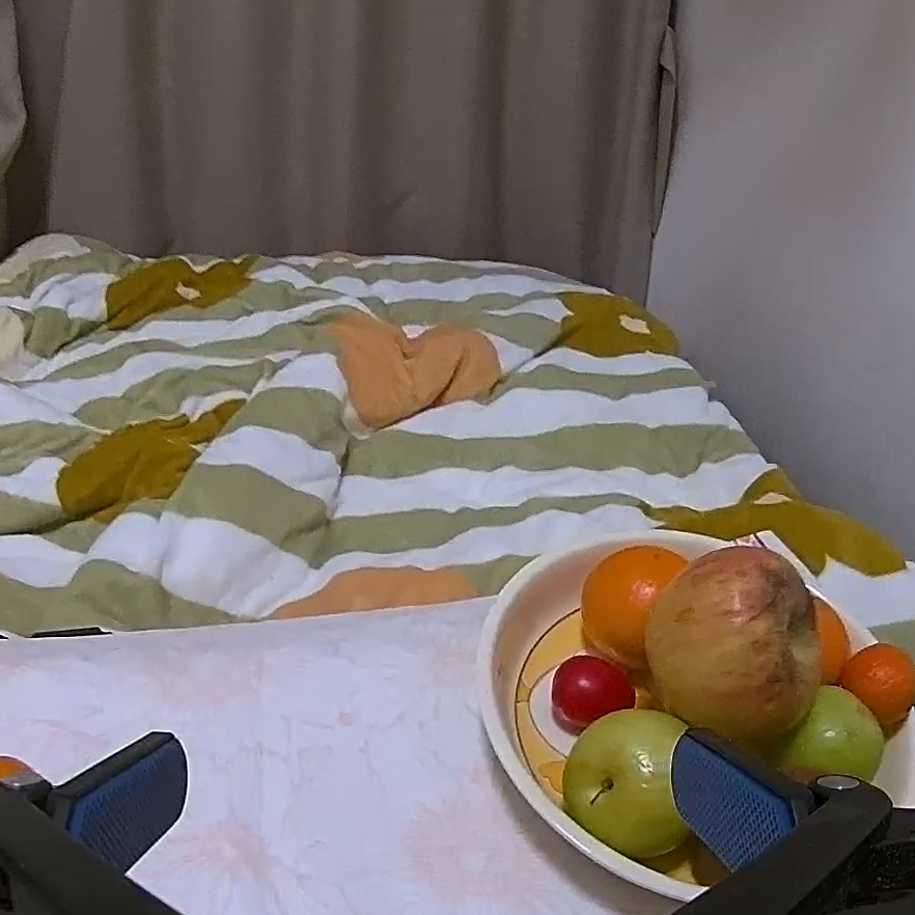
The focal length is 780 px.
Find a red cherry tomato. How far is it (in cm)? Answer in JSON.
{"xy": [588, 685], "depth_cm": 30.3}
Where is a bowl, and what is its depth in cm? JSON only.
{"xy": [531, 629], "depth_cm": 34.4}
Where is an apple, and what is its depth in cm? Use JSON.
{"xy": [617, 774], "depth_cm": 25.0}
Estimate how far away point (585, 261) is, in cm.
142.8
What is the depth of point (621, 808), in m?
0.25
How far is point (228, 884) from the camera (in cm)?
25.4
